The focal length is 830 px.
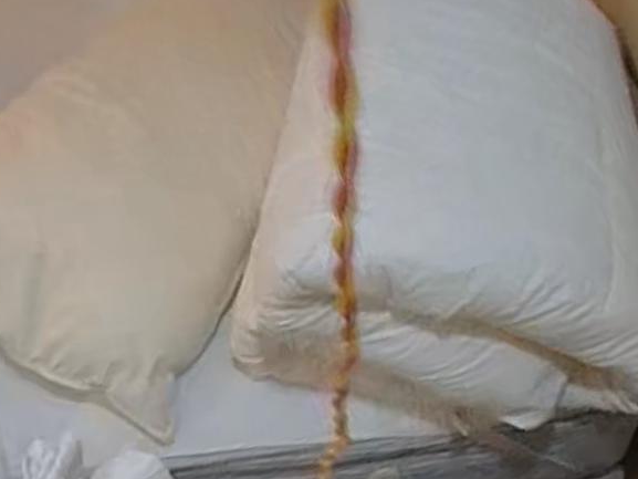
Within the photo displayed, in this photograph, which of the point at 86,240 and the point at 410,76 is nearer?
the point at 410,76

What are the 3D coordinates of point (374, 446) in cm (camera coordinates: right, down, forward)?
(6.9, 24.9, 101.6)

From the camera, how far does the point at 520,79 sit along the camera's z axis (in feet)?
3.013

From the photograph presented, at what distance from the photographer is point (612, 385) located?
88.0cm

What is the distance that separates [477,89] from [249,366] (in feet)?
1.375

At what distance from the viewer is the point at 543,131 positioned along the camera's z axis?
35.41 inches

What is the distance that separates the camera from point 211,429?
102.3cm

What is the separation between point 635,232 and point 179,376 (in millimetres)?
564

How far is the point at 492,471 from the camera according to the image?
1112 mm

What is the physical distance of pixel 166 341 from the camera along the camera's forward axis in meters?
1.028

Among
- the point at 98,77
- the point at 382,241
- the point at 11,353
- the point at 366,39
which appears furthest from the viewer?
the point at 98,77

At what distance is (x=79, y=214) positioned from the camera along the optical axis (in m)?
1.039

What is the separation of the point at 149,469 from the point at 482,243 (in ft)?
1.268

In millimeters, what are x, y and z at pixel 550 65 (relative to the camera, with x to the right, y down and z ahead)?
(272, -205, 947)

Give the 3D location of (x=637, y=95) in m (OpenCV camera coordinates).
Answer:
(0.395, -0.178, 0.987)

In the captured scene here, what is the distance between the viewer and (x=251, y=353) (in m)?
0.975

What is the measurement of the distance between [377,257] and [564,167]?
268mm

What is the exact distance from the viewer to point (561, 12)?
3.230ft

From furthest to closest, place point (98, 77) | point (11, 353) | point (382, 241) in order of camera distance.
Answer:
point (98, 77) → point (11, 353) → point (382, 241)

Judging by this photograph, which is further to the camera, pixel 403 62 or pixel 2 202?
pixel 2 202

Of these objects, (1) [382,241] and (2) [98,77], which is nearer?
(1) [382,241]

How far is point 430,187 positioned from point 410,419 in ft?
1.039

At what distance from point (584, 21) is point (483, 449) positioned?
1.821ft
